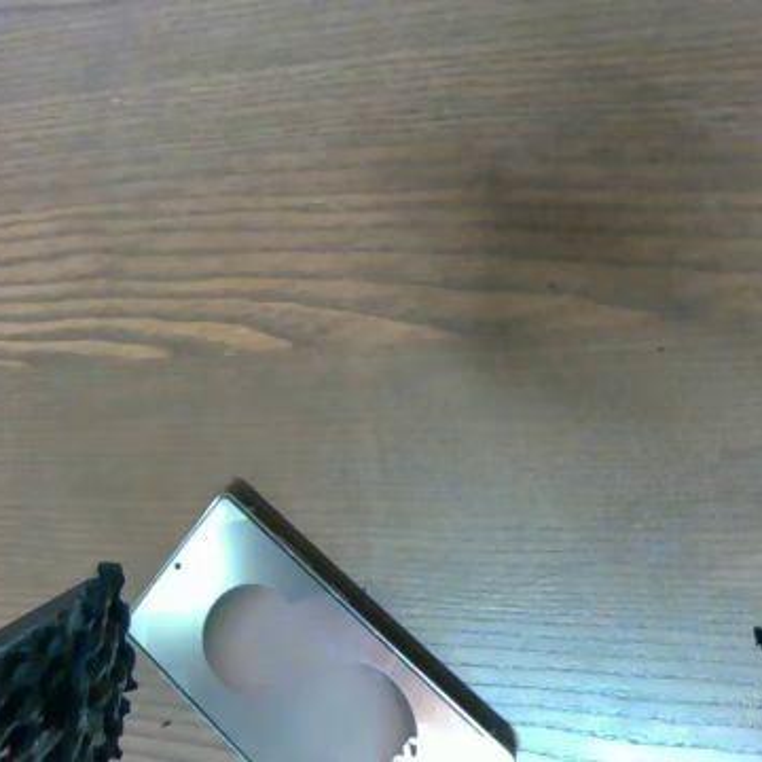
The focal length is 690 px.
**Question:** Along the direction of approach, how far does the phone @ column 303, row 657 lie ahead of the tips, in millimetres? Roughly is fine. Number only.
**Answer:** 132

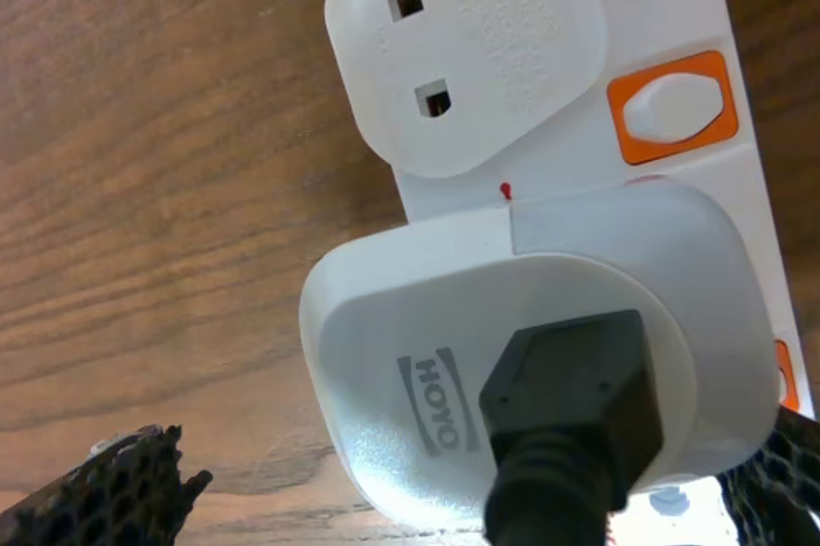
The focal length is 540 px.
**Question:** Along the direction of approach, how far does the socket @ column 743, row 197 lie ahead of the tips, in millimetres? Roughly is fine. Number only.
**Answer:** 20

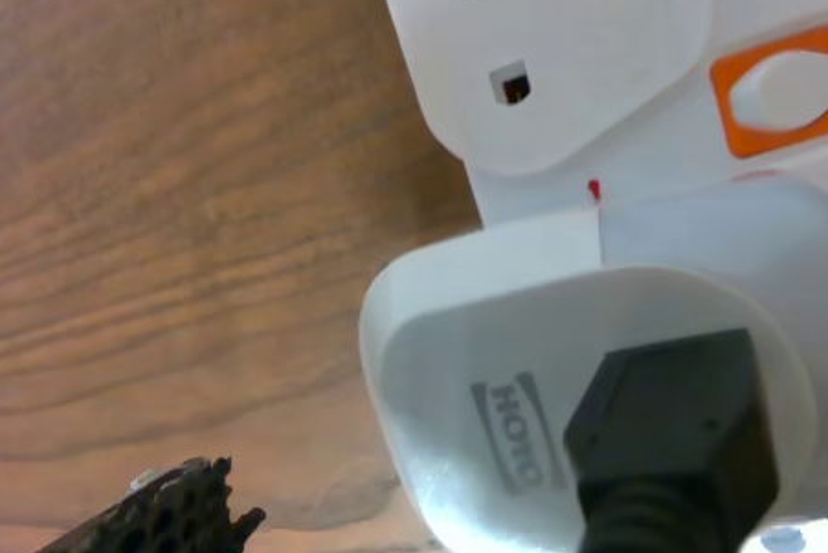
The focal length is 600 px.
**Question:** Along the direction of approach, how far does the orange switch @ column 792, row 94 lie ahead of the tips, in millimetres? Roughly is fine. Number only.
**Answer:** 20

